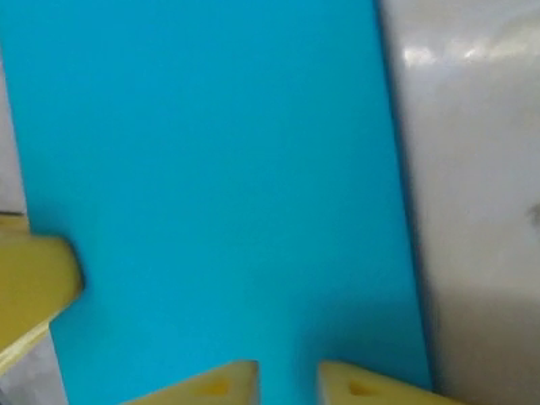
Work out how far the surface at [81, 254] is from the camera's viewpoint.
138 mm.

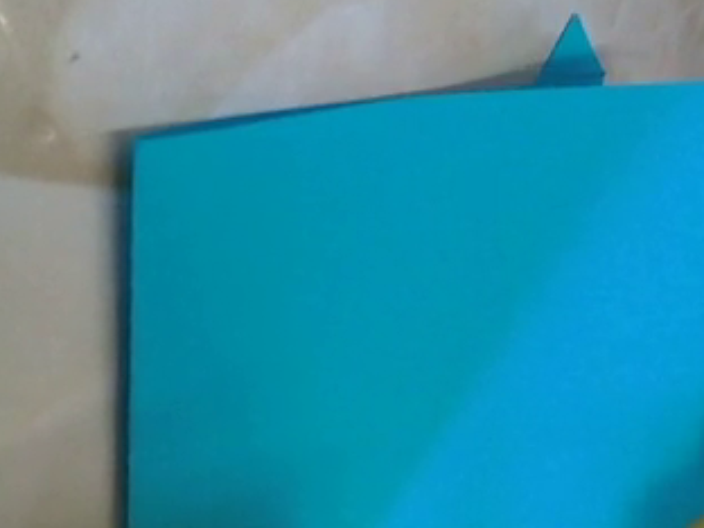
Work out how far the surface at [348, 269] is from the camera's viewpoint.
84 mm.

